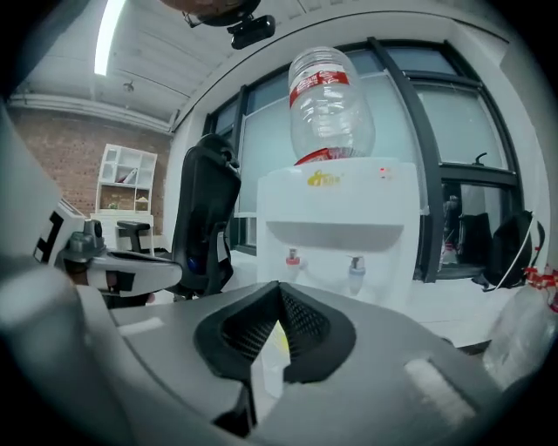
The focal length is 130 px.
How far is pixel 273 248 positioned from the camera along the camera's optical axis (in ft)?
0.902

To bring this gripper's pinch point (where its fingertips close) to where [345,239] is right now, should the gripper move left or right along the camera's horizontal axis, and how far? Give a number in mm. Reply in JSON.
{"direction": "right", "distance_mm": 118}

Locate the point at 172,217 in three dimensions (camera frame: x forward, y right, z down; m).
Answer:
(1.705, -1.647, -0.057)

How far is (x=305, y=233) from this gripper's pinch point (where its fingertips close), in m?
0.145

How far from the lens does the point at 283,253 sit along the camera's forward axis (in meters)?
0.277

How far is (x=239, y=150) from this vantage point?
1320 millimetres

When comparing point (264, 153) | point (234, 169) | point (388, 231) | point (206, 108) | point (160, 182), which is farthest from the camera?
point (160, 182)

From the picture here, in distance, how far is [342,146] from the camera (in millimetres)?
250

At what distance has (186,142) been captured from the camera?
61.27 inches

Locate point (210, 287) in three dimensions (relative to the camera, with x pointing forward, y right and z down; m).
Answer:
(0.535, -0.320, 0.311)

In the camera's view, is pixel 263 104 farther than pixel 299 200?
Yes

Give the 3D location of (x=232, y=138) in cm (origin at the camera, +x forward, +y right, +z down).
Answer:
(130.4, -53.1, -92.6)

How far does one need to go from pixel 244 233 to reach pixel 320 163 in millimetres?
1311

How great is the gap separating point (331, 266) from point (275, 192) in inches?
6.86

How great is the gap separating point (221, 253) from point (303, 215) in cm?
57.6

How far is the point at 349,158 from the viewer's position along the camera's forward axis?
17.9 cm

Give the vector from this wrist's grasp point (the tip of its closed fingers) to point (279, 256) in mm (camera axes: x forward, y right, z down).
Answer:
(175, 7, 24)

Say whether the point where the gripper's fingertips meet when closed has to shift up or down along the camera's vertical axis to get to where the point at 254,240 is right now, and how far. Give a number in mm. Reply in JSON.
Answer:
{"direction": "down", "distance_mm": 156}

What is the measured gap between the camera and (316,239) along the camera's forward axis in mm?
233

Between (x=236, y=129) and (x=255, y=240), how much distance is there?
126.4cm

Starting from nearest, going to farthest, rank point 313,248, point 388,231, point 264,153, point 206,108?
point 388,231 < point 313,248 < point 264,153 < point 206,108

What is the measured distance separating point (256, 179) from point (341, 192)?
3.736ft

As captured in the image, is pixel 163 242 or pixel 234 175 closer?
pixel 234 175

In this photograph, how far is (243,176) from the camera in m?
1.321

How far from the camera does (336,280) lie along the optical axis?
0.731 feet

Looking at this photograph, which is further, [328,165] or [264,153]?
[264,153]

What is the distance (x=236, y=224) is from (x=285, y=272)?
47.20 inches
